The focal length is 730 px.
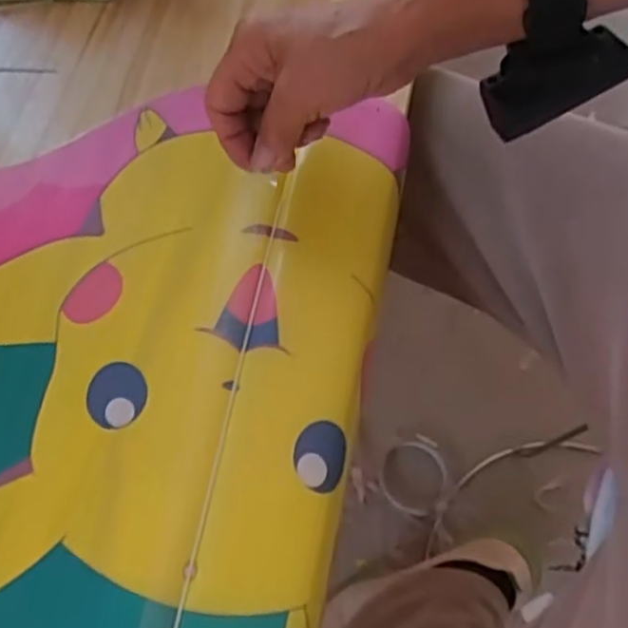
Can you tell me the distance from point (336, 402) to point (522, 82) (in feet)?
0.623

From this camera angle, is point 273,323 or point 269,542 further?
point 273,323

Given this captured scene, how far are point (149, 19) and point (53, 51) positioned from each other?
0.073 metres

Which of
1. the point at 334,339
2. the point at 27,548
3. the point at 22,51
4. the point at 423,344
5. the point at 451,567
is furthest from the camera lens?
the point at 423,344

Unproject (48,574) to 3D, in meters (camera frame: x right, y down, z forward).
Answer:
(-0.135, 0.133, 0.366)

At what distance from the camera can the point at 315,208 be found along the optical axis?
0.447 meters

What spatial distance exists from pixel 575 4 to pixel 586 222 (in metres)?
0.168

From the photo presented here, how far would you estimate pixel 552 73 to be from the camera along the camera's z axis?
0.354 m

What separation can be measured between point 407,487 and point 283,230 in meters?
0.534

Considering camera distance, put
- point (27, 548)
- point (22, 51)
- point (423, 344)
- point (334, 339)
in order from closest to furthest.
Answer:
point (27, 548), point (334, 339), point (22, 51), point (423, 344)

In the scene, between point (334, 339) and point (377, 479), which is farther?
point (377, 479)

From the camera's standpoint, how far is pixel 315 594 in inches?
14.69

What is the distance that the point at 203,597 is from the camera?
368 mm

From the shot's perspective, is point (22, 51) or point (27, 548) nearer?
point (27, 548)

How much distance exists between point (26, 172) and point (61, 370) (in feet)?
0.451

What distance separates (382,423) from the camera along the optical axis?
923mm

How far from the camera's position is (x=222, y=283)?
0.434 metres

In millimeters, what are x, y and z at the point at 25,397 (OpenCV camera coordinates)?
(-163, 48, 400)

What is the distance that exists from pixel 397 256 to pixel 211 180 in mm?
185

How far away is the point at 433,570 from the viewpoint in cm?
73.7

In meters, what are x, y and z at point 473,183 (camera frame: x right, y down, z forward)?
(0.105, -0.087, 0.495)

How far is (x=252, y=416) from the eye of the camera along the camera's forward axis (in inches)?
15.83

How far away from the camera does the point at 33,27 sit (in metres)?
0.491
